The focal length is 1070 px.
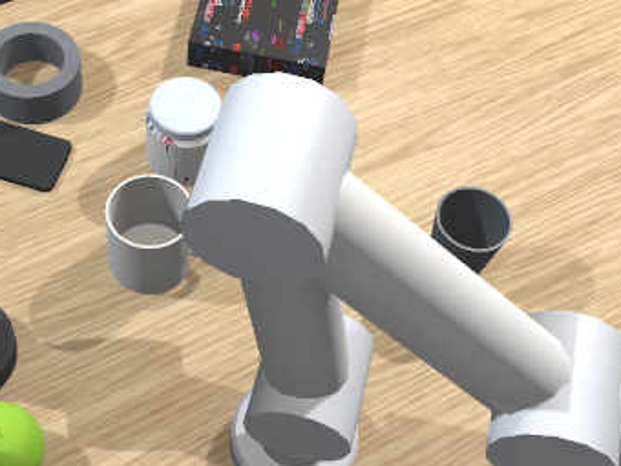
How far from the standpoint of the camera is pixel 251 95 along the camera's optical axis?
656 millimetres

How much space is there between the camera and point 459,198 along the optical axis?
3.602 feet

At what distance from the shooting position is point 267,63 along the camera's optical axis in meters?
1.234

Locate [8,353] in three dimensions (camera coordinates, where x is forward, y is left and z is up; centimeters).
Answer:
(100.3, 28.8, -11.5)

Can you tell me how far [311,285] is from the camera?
719 millimetres

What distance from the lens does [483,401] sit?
75.4 centimetres

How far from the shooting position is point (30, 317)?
1.063 meters

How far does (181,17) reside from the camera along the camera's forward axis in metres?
1.299

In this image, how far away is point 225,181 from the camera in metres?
0.619
